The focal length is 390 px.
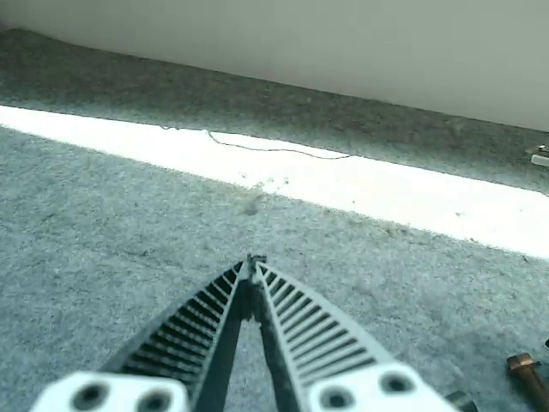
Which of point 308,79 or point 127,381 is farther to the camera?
point 308,79

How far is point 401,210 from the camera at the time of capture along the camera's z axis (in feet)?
1.147

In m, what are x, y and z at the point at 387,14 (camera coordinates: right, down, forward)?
(0.121, -0.204, 0.414)

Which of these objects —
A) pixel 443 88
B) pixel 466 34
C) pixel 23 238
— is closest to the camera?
pixel 23 238

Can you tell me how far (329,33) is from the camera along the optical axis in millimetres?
442

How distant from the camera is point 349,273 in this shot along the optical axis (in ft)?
0.974

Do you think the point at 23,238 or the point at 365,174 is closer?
the point at 23,238

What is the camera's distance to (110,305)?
0.263 m

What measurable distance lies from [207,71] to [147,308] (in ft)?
1.101

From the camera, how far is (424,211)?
35.2 centimetres

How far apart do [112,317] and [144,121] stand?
22.8 centimetres

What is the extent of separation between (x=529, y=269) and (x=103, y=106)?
1.445ft

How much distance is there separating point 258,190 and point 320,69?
0.673ft

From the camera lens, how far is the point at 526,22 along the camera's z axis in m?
0.391

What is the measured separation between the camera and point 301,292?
0.108 meters

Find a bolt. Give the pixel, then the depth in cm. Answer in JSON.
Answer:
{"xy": [528, 378], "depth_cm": 24.1}

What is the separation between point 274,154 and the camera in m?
0.391

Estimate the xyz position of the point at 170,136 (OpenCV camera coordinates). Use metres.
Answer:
(-0.107, -0.072, 0.398)
